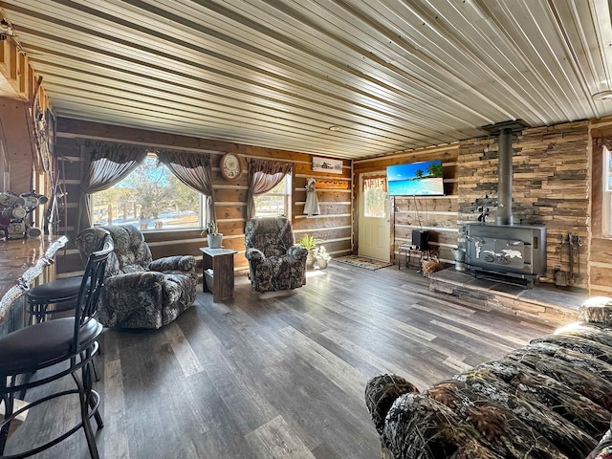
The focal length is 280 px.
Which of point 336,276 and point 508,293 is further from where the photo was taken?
point 336,276

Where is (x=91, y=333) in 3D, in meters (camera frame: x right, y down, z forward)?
(-1.16, 0.56, 1.51)

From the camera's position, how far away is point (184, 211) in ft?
15.2

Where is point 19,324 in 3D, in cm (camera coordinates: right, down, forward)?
(-232, 77, 227)

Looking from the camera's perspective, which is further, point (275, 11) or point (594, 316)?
point (594, 316)

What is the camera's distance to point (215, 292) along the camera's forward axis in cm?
377

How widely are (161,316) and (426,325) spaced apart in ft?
9.40

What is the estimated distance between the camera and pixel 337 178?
660 cm

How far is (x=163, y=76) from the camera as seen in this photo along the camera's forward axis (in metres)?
2.50

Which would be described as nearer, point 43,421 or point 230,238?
point 43,421

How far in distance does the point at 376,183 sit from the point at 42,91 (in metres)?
5.60

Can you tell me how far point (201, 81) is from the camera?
2590 millimetres

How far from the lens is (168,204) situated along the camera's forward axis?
449 centimetres

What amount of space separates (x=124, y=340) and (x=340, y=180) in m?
5.25

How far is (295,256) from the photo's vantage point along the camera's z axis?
4.21 metres

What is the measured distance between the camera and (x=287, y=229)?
4703mm

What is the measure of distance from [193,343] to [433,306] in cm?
291

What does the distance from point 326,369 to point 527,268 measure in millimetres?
3170

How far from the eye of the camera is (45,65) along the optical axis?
7.46 feet

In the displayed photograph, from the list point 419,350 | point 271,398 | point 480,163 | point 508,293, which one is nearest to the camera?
point 271,398

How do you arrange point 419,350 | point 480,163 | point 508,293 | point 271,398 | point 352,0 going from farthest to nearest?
point 480,163, point 508,293, point 419,350, point 271,398, point 352,0

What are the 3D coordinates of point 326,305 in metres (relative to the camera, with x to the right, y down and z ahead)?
(0.27, 1.00, 3.68)

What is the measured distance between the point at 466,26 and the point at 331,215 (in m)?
4.90
